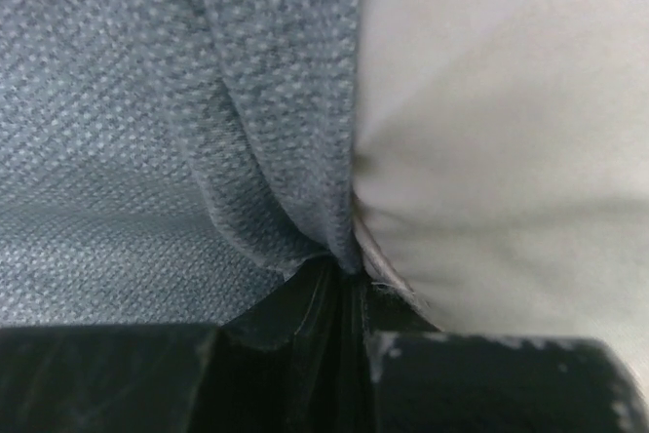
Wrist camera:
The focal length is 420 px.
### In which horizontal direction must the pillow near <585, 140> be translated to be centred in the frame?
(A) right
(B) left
(B)

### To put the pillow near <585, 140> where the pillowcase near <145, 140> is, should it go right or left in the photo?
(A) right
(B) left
(B)

